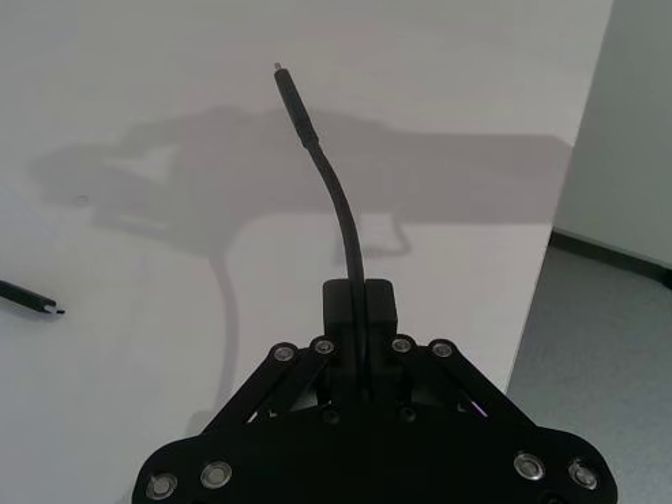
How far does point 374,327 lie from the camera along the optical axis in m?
0.160

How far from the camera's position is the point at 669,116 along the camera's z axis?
0.928 m

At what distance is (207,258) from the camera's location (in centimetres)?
27.1

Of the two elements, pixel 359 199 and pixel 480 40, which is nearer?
pixel 359 199

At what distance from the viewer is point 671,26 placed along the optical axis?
79.6 centimetres

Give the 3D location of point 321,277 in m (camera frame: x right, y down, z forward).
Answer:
(-0.007, 0.013, 0.270)

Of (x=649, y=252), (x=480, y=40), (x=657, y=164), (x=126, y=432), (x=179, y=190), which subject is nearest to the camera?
(x=126, y=432)

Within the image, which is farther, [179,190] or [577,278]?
[577,278]

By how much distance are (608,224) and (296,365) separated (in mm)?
1251

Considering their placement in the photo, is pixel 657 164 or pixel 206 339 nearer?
pixel 206 339

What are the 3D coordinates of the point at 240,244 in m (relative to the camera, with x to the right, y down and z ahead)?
(-0.049, -0.004, 0.276)

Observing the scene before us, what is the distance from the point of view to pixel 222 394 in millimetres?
237

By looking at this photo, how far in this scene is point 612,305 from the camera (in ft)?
4.240

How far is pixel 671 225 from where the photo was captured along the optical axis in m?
1.147

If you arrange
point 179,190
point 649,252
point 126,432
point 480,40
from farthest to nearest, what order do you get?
1. point 649,252
2. point 480,40
3. point 179,190
4. point 126,432

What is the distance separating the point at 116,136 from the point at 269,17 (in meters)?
0.147

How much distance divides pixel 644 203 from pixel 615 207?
5.8cm

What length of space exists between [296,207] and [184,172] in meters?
0.067

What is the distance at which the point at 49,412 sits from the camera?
0.228m

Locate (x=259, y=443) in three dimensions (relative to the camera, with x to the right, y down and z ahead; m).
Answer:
(-0.016, 0.040, 0.112)

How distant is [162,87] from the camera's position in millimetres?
333

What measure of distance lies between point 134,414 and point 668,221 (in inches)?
47.98

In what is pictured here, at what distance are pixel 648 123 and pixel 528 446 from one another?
3.387 feet
